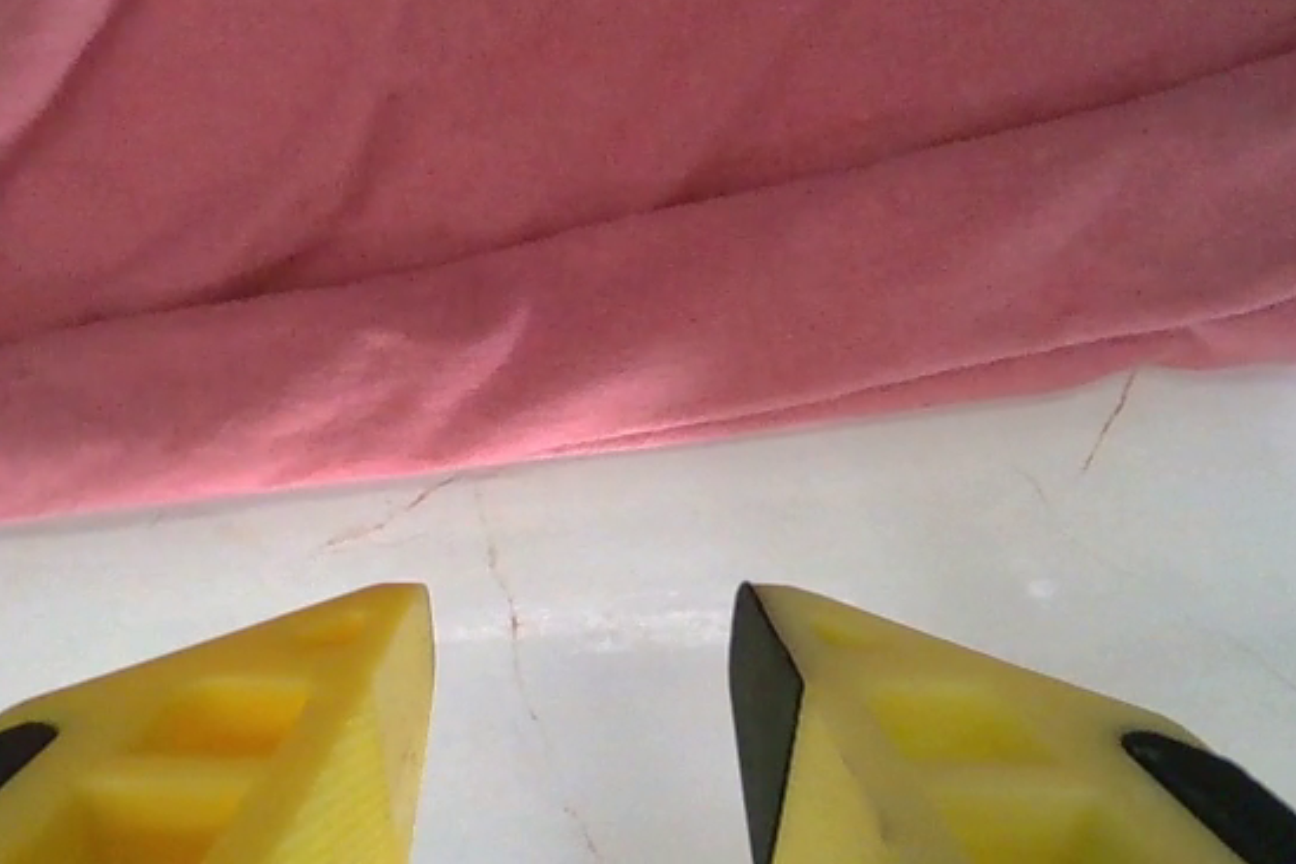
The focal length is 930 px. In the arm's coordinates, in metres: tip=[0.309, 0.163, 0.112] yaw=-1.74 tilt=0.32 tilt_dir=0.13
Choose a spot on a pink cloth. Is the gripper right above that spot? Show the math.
Pink cloth: at (338, 105)
Going straight down, the gripper lands at: (631, 390)
Offset right in the image ≈ -0.058 m
Offset up in the image ≈ 0.057 m
Image right, in the arm's axes = (cos(yaw), sin(yaw)) = (cos(-1.74), sin(-1.74)) = (-0.168, -0.986)
Image up, in the arm's axes = (-sin(yaw), cos(yaw)) = (0.986, -0.168)
Move = offset right · image right + offset up · image up = -0.058 · (-0.168, -0.986) + 0.057 · (0.986, -0.168) = (0.066, 0.048) m
Goal = tip + move = (0.309, 0.163) + (0.066, 0.048) = (0.375, 0.211) m
Length of the move = √(0.066² + 0.048²) = 0.082 m
Lined up (within 0.02 m)? 0.082 ≥ 0.02, so no
